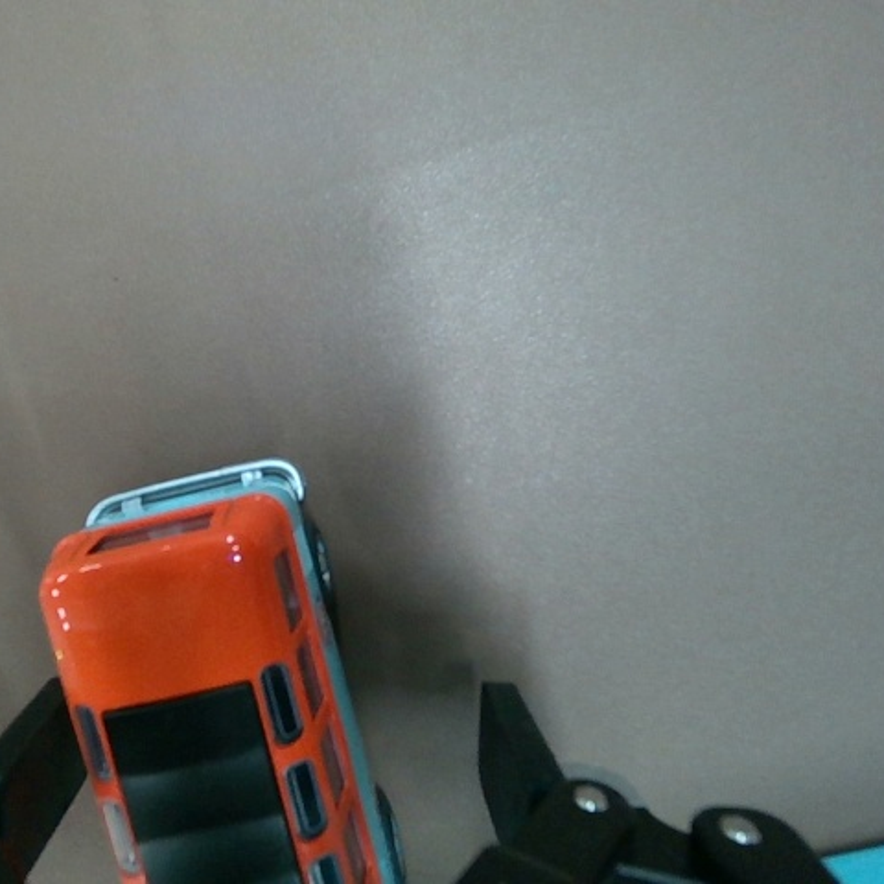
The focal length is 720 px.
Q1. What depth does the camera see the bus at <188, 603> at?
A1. 11.6cm

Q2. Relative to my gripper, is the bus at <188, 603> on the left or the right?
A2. left

